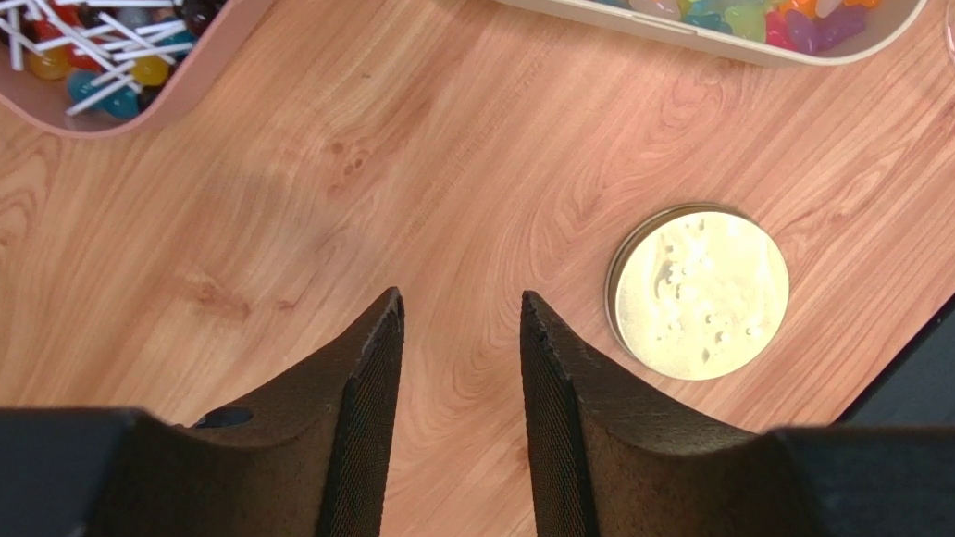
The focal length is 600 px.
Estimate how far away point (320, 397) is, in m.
0.082
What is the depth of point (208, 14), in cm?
23.0
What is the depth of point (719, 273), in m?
0.274
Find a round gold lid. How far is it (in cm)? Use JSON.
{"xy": [699, 293], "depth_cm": 27.6}
